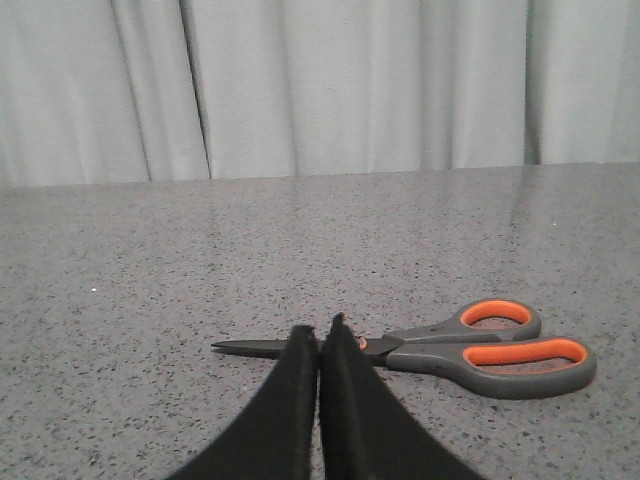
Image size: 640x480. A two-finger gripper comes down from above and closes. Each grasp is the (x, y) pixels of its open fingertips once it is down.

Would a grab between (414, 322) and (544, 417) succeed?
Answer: Yes

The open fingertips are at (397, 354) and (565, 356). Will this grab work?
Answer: No

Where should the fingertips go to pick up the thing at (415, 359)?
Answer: [[434, 313], [543, 411]]

